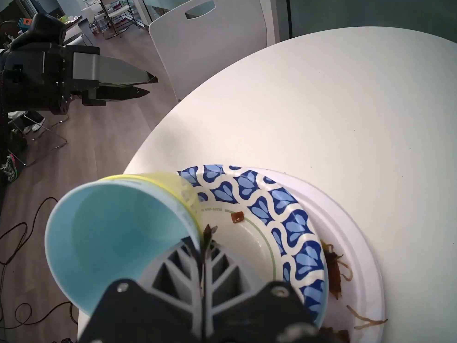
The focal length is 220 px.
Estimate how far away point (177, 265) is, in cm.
10.2
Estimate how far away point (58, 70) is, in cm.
19.2
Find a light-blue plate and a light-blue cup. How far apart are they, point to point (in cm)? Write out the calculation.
Light-blue plate: at (275, 236), depth ≈ 19.0 cm
Light-blue cup: at (108, 227), depth ≈ 15.4 cm
Offset in the image plane ≈ 13.1 cm
Depth offset = 19.0 - 15.4 = 3.6 cm
Distance = √(offset in the image plane² + depth offset²) = √(13.1² + 3.6²) = 13.6 cm
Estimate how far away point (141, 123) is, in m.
1.902
